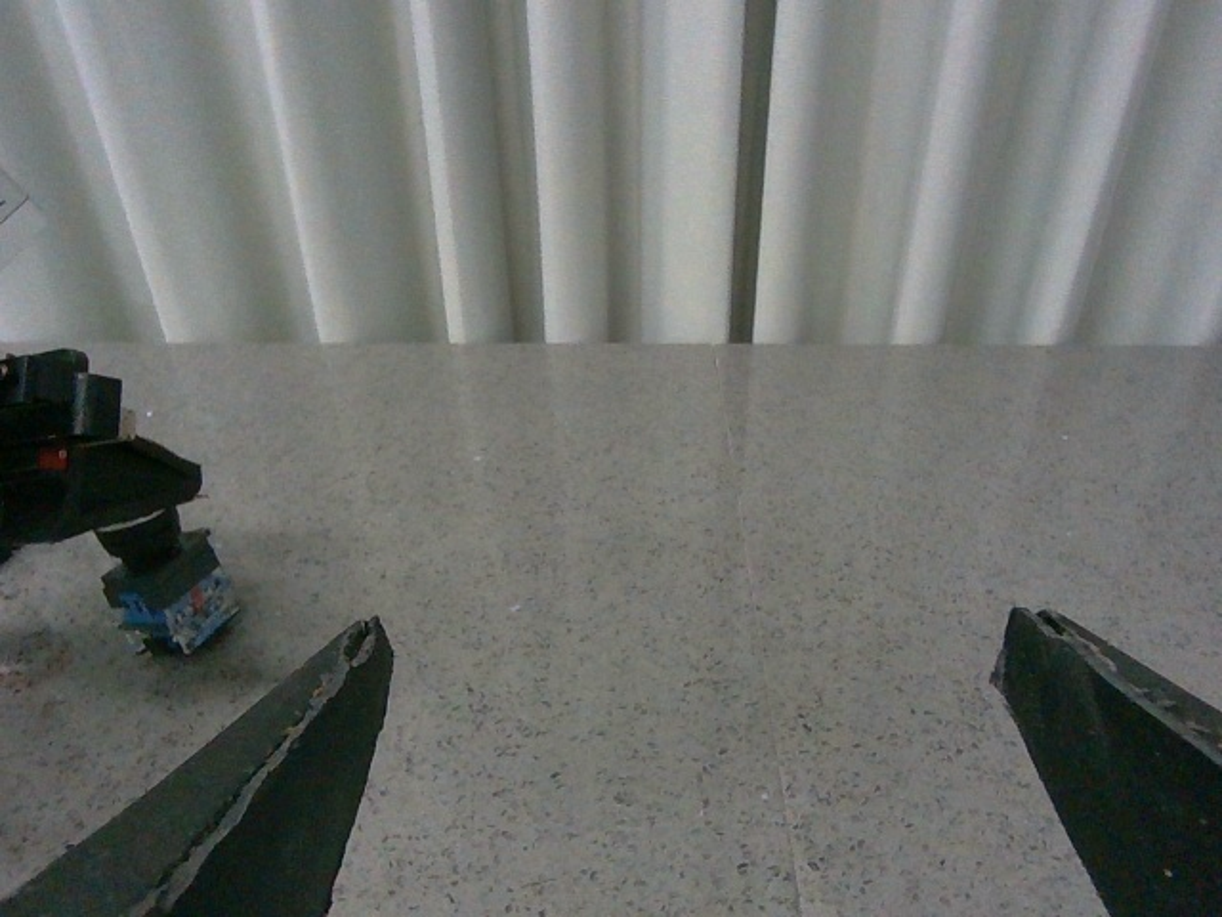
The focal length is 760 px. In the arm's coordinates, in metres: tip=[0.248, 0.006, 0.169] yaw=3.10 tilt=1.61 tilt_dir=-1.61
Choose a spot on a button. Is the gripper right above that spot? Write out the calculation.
Button: at (168, 591)
Spot straight below the gripper: below the picture
Error right in the picture ≈ -0.183 m
Error up in the picture ≈ 0.155 m
Picture right, in the arm's axes = (cos(yaw), sin(yaw)) = (cos(3.10), sin(3.10)) = (-0.999, 0.042)
Picture up, in the arm's axes = (-sin(yaw), cos(yaw)) = (-0.042, -0.999)
Move = error right × picture right + error up × picture up = -0.183 × (-0.999, 0.042) + 0.155 × (-0.042, -0.999) = (0.176, -0.163) m
Target = tip + move = (0.248, 0.006) + (0.176, -0.163) = (0.424, -0.157) m
Length of the move = √(0.176² + (-0.163)²) = 0.240 m
Lined up (within 0.02 m)? 0.240 ≥ 0.02, so no
